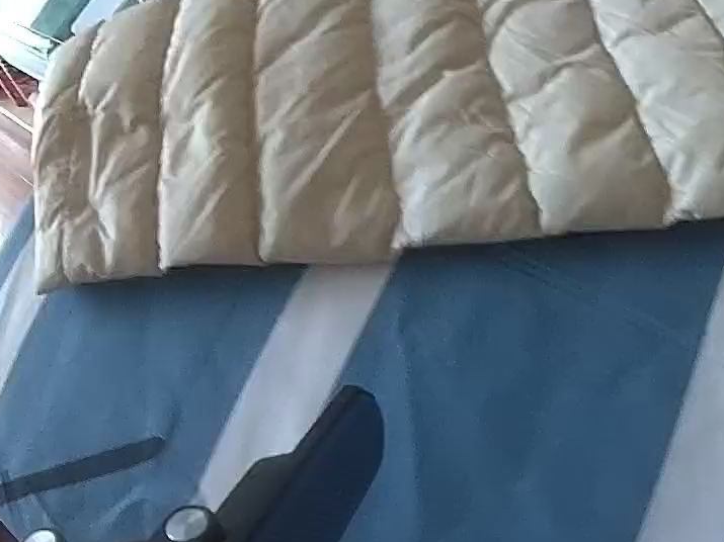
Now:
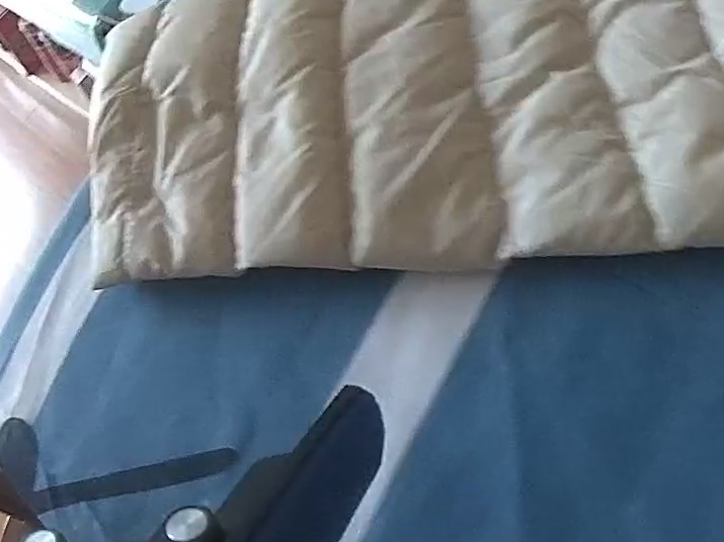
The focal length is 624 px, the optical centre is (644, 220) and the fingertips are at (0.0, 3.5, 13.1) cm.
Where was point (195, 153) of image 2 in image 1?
[124, 163]
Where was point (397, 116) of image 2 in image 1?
[300, 120]
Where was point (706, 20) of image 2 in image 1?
[597, 14]
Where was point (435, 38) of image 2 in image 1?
[339, 45]
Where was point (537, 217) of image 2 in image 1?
[427, 209]
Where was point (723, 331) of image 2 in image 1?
[611, 312]
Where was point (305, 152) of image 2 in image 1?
[218, 157]
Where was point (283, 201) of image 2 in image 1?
[198, 204]
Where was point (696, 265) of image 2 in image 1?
[585, 249]
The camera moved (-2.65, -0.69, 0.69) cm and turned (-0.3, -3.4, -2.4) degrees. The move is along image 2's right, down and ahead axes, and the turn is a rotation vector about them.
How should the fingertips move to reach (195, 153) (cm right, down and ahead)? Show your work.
Same point in image 1: (124, 163)
Lens distortion: too large to triangulate
Depth by eye: about 17.9 cm
Right of the camera: about -16.0 cm
Down from the camera: about -2.4 cm
Offset = (right, down, depth) - fingertips = (-16.0, -2.4, 17.9) - (0.0, 3.5, 13.1) = (-16.0, -5.9, 4.8) cm
If I closed now, would that point be between the fingertips? no
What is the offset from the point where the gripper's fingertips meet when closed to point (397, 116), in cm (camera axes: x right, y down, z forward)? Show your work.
Same point in image 1: (300, 120)
Lens distortion: too large to triangulate
Depth by eye: about 19.8 cm
Right of the camera: about -8.4 cm
Down from the camera: about -3.5 cm
Offset = (right, down, depth) - fingertips = (-8.4, -3.5, 19.8) - (0.0, 3.5, 13.1) = (-8.4, -7.0, 6.7) cm
If I closed now, would that point be between the fingertips? no
